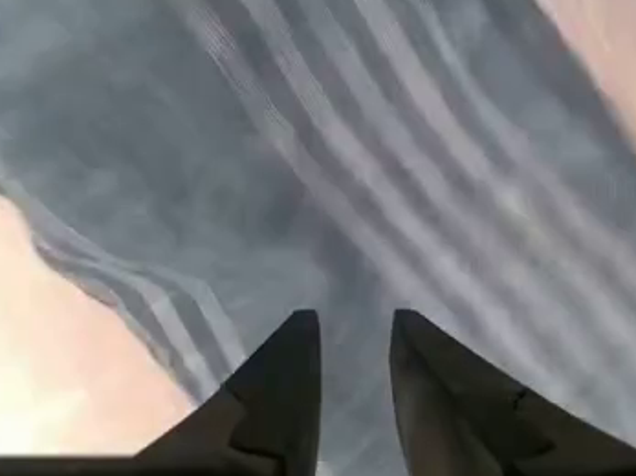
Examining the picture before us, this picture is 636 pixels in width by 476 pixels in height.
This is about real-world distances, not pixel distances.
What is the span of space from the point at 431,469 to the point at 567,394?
0.172 m

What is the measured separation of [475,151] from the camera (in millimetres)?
221

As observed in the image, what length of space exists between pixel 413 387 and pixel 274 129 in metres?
0.152

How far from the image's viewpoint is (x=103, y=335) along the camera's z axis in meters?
0.240

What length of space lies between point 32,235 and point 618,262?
0.232 m

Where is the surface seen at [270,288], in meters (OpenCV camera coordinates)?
(-0.019, 0.020, 0.231)

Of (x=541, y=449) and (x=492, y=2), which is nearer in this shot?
(x=541, y=449)

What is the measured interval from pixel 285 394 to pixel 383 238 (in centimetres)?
15.8

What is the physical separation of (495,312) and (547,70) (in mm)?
92

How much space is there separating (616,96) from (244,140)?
13.9 cm

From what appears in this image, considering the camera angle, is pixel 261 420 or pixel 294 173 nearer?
pixel 261 420

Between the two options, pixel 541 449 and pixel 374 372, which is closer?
pixel 541 449

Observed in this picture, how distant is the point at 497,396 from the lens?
0.072 m

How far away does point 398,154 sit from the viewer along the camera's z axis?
0.223 metres

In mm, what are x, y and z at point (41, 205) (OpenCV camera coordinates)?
(-113, -13, 237)

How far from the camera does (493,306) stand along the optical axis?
0.229 meters

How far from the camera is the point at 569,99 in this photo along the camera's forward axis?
22.1 cm

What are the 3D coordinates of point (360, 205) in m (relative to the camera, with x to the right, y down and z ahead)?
(0.016, -0.012, 0.224)

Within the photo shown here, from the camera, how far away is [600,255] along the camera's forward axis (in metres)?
0.226

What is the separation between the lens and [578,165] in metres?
0.222

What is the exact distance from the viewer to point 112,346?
240mm
